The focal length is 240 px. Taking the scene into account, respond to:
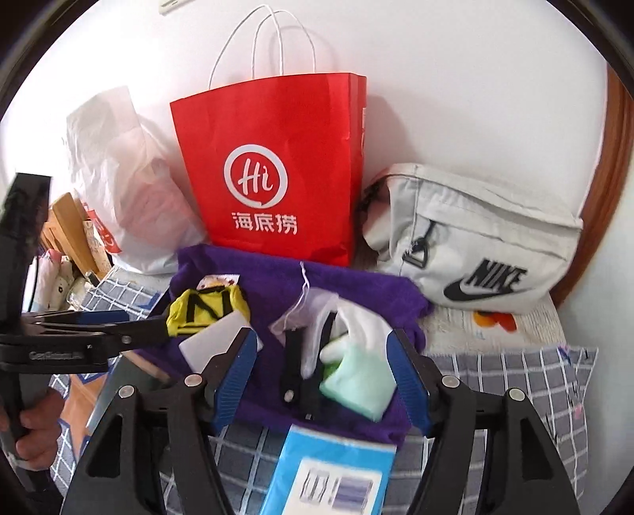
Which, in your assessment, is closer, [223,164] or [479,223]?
[479,223]

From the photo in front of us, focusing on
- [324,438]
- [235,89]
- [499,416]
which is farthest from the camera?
[235,89]

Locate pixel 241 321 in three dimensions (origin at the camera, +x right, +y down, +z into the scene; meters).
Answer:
(-0.085, 0.055, 0.245)

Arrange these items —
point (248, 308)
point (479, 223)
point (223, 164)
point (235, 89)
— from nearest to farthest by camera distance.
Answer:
point (235, 89)
point (479, 223)
point (223, 164)
point (248, 308)

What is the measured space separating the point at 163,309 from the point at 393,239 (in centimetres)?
33.2

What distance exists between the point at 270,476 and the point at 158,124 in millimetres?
578

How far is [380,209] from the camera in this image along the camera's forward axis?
0.32m

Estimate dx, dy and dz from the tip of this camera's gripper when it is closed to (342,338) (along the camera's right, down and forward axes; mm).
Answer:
(18, 28, 93)

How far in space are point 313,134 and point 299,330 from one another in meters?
0.22

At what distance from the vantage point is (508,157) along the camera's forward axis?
277 mm

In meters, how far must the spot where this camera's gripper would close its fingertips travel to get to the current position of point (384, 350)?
0.12

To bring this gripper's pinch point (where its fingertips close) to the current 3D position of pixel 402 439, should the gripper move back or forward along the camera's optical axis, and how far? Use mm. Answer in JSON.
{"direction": "forward", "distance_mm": 32}

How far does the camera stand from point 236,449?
0.19 metres

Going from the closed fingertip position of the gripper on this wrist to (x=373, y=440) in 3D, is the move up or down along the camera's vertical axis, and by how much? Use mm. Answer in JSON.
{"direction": "down", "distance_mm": 103}

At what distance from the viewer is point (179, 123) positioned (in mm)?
229

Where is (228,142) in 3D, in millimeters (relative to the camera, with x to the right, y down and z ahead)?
(-108, -147, 241)

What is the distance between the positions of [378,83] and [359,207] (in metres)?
0.19

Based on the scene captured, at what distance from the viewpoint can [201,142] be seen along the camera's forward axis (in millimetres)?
246

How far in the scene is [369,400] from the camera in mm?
202

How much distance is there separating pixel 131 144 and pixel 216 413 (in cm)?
35.3

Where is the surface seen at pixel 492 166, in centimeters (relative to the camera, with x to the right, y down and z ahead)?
(27.5, -16.6, 29.7)

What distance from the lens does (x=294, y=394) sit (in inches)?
9.11

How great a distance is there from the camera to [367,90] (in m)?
0.27

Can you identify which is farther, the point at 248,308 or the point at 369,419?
the point at 248,308

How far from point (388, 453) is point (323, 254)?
0.25 metres

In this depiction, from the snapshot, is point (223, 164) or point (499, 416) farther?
point (223, 164)

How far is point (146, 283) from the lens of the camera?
35.4 centimetres
